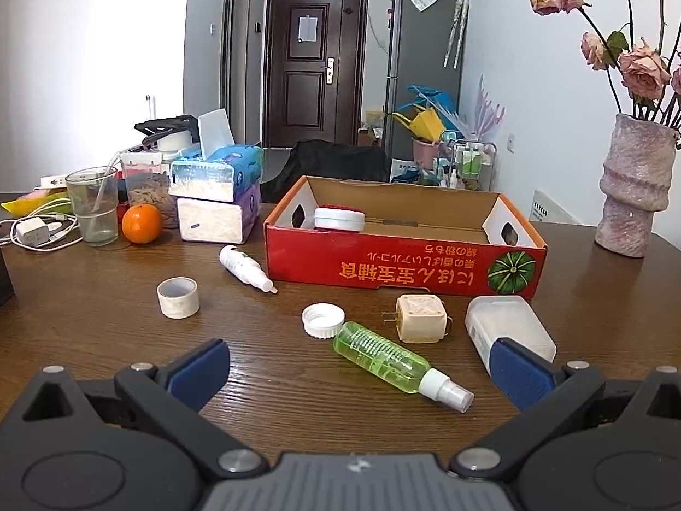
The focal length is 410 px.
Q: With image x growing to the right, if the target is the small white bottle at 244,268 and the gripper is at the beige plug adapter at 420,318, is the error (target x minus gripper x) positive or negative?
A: negative
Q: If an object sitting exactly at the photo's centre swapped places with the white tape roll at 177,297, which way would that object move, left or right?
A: left
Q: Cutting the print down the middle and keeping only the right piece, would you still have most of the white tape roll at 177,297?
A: no
